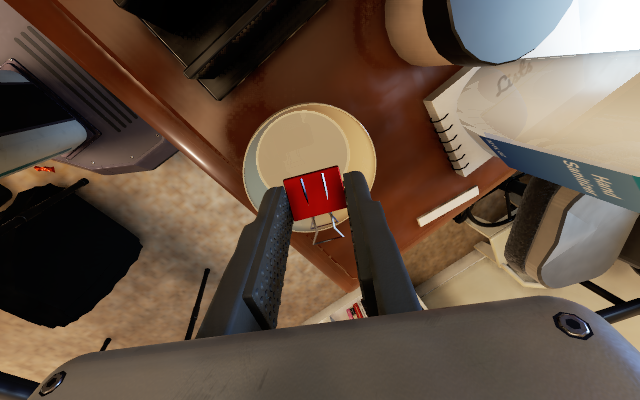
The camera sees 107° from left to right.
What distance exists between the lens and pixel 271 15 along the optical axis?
0.12m

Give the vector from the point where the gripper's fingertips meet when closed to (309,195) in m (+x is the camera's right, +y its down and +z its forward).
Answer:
(-0.004, 0.006, -0.013)

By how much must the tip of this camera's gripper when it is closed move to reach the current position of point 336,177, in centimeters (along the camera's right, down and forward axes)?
(1.1, -0.4, -1.3)

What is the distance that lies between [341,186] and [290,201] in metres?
0.03

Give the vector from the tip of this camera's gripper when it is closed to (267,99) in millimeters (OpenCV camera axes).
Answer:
(-36, -62, 24)

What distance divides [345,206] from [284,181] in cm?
3.6

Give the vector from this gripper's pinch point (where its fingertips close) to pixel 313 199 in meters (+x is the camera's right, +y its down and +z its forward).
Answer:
(-0.002, 0.009, -0.013)

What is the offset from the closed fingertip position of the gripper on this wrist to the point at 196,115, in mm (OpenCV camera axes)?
(-83, -49, 19)

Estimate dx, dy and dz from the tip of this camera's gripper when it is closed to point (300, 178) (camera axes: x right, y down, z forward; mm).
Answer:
(-9, -3, -13)

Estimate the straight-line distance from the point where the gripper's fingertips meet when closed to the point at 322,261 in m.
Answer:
0.13

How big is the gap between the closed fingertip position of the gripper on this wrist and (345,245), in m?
0.12

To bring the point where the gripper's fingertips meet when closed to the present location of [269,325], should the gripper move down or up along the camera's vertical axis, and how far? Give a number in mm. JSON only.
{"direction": "down", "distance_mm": 51}

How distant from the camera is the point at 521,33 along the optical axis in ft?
0.40

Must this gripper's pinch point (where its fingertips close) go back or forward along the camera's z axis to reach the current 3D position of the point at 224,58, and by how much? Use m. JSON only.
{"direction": "back", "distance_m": 0.028}

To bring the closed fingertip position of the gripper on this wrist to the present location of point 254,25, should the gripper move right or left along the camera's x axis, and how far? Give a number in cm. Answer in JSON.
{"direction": "left", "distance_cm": 2.7}

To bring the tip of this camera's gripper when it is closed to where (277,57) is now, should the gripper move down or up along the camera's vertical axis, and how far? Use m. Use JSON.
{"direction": "up", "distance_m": 0.086}

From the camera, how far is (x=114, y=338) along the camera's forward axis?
135.0 centimetres

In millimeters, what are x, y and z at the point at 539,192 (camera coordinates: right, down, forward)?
(703, -24, 770)

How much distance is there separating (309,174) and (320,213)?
0.074 feet

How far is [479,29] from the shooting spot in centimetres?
11.8
